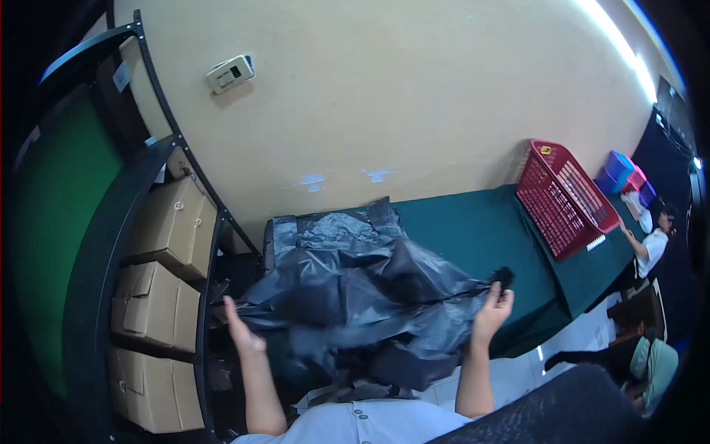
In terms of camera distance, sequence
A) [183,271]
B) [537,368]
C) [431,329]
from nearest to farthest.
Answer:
[431,329] → [183,271] → [537,368]

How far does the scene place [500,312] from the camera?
0.343 m

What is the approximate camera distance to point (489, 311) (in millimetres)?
351

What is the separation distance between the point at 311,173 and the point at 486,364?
2.627ft

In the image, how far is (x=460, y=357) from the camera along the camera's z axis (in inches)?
13.80

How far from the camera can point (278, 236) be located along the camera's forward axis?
846mm

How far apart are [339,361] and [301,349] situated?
0.082m

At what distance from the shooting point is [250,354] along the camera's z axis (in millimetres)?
327

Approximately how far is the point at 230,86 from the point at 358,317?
63.1 cm

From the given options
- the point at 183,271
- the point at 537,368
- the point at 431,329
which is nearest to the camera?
the point at 431,329

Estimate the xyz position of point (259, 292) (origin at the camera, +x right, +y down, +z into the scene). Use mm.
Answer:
(-187, 126, 383)

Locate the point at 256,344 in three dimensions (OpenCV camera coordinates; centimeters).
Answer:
(-18.8, 21.8, 34.4)

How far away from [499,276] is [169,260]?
0.795m

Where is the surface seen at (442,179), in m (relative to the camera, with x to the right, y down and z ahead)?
(0.355, -0.197, 0.910)

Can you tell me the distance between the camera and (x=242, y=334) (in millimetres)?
336

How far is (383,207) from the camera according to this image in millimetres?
957

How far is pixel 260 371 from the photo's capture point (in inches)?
12.94

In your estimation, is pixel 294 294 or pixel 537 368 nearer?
pixel 294 294

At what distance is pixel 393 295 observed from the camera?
1.149ft

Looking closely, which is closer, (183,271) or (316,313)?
(316,313)

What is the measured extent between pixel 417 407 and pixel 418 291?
217 mm

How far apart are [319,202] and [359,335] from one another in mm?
673

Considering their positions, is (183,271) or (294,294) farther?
(183,271)
